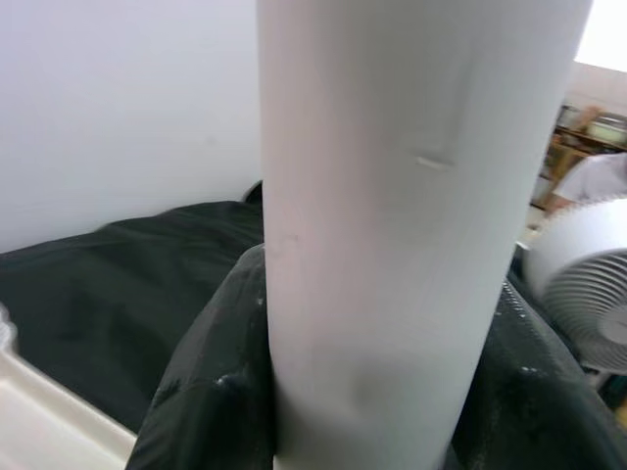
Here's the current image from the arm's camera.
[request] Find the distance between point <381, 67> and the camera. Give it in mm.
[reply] 51 millimetres
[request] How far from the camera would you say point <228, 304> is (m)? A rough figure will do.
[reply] 0.07 metres
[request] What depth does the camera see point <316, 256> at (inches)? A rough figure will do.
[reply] 2 inches
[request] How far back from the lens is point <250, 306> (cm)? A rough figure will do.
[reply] 7 centimetres
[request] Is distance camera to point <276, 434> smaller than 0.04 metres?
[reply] No
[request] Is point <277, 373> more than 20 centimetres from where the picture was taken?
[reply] No
